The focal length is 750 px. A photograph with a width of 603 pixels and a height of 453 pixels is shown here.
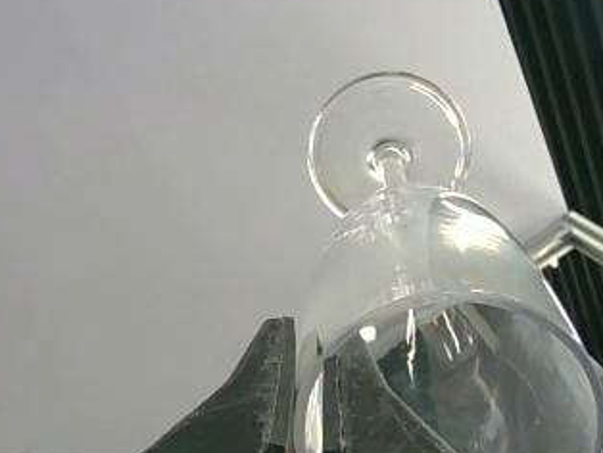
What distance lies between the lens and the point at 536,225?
3.313ft

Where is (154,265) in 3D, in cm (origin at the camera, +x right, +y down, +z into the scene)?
(-16.3, 4.4, 84.0)

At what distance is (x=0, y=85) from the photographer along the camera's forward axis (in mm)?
716

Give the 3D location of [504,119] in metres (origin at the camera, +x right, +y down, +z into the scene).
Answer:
(0.250, -0.131, 0.927)

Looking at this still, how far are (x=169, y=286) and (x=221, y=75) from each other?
0.24m

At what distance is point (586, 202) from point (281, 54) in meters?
2.92

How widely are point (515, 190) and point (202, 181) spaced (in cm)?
41.6

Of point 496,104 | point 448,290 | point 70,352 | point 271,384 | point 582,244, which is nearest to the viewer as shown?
point 271,384

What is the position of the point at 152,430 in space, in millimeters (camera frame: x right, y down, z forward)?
(-184, 253, 924)

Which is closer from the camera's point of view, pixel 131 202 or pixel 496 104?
pixel 131 202

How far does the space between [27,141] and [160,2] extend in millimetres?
187

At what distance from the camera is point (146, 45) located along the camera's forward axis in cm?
74.8

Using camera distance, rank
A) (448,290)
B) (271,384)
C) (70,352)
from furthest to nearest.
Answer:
1. (70,352)
2. (448,290)
3. (271,384)

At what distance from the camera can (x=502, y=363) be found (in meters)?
0.15

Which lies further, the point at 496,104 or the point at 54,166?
the point at 496,104

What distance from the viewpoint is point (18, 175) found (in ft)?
2.47

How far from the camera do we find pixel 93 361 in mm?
859

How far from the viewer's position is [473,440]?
5.61 inches

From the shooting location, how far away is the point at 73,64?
73.1 centimetres

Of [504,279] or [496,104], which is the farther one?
[496,104]

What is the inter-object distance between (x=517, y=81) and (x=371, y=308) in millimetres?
840

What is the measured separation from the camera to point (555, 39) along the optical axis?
2971mm

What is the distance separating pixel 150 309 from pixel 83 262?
97 millimetres
